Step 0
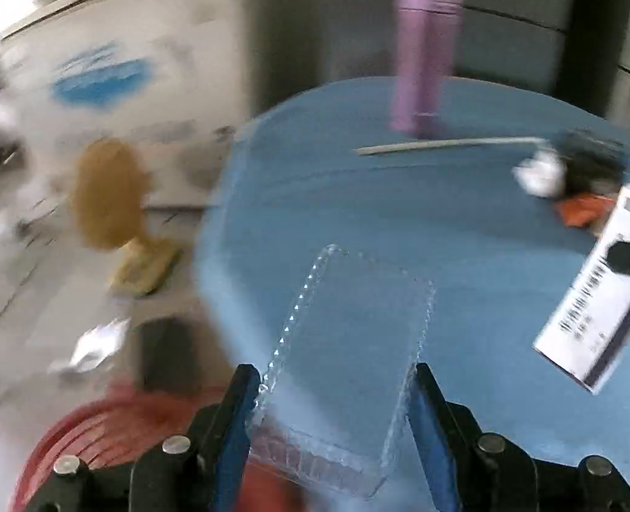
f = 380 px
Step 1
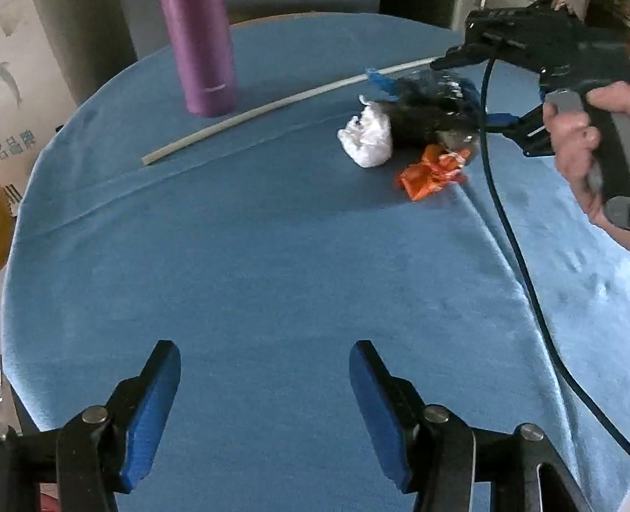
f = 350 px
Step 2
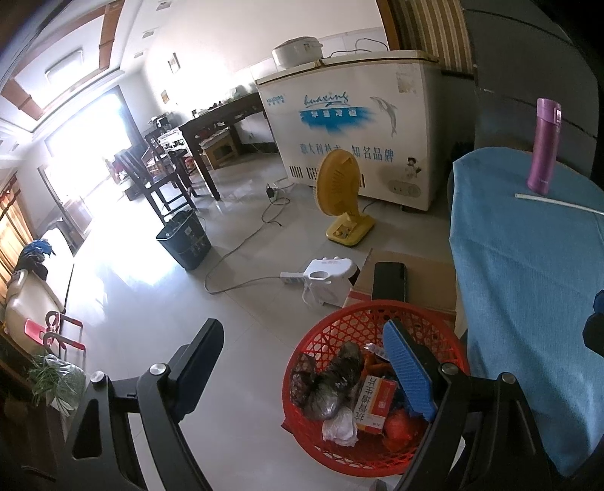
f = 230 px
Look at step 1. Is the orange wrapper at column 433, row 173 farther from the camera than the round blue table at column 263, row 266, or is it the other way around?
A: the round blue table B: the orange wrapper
B
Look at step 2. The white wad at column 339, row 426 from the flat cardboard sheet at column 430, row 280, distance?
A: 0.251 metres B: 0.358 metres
B
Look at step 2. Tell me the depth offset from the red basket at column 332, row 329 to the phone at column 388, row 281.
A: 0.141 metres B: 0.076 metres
A
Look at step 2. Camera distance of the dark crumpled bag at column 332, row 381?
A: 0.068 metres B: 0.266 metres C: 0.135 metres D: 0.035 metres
B
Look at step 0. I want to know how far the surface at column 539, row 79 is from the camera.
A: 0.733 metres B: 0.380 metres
A
